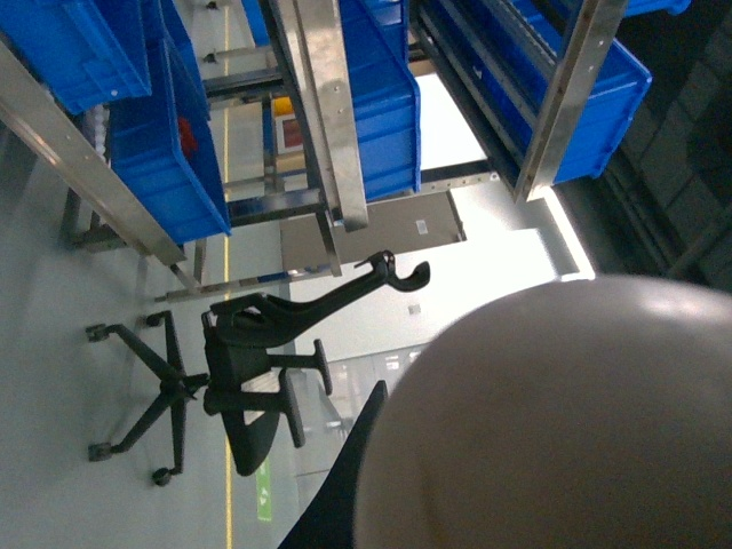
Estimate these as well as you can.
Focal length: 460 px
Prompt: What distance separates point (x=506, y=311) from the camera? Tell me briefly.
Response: 12.0cm from the camera.

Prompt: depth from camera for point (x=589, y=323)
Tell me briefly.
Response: Roughly 10.4cm from the viewpoint.

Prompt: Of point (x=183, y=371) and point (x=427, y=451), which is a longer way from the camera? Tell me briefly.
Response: Probably point (x=183, y=371).

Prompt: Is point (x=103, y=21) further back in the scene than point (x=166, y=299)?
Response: Nope.

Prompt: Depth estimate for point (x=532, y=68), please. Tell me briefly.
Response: Roughly 115.4cm from the viewpoint.

